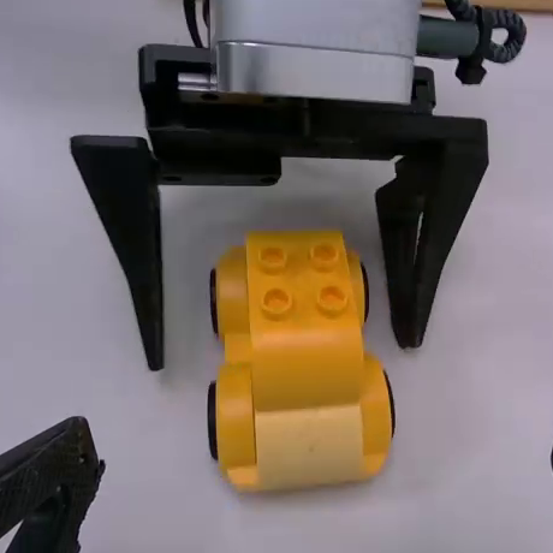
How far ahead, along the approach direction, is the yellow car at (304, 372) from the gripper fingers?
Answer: About 42 millimetres along the axis.
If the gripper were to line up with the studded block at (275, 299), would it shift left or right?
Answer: I'd say left.
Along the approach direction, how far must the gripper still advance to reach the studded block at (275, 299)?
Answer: About 61 millimetres.
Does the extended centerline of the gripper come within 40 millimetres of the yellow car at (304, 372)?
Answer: Yes
